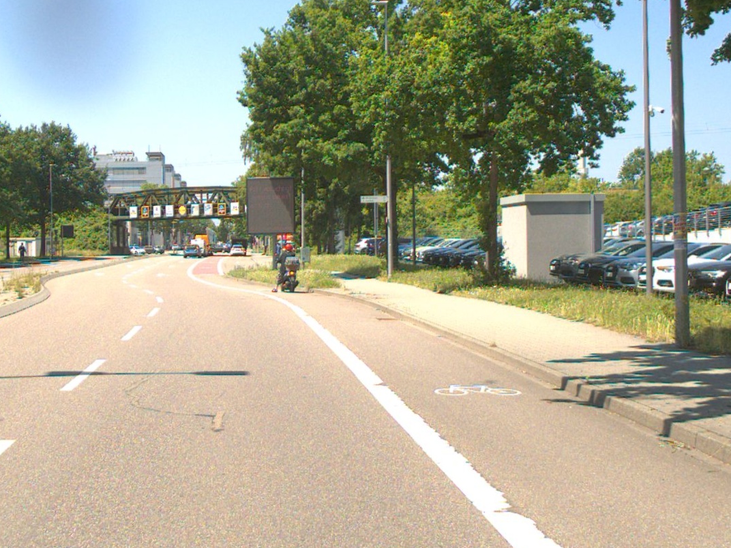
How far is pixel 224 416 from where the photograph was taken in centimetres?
980

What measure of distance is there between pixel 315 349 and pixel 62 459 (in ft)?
28.2

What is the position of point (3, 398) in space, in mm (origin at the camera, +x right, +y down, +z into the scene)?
(-3588, 1179, 10694)

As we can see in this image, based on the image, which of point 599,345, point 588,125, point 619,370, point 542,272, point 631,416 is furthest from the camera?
point 542,272

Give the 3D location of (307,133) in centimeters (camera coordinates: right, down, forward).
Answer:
(-243, -566, 4643)

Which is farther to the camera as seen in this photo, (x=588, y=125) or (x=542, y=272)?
(x=542, y=272)

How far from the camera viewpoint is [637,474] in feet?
25.4

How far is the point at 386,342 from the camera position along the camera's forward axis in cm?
1748

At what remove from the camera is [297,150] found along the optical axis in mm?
47140

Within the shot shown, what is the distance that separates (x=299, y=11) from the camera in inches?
2083

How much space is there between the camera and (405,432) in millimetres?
9142

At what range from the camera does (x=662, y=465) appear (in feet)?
26.1

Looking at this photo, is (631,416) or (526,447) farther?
(631,416)

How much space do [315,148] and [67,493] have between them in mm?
39498

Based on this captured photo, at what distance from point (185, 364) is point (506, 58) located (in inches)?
681

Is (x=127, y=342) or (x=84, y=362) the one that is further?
(x=127, y=342)

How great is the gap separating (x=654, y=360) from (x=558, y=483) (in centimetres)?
618

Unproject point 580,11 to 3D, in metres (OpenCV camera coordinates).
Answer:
(5.57, -6.52, 29.08)

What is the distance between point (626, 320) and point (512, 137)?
35.3ft

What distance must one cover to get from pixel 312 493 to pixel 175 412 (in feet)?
10.8

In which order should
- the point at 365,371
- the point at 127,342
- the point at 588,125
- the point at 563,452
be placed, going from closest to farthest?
1. the point at 563,452
2. the point at 365,371
3. the point at 127,342
4. the point at 588,125

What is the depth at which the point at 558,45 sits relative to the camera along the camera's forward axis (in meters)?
27.8

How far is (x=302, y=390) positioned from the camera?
38.1 ft
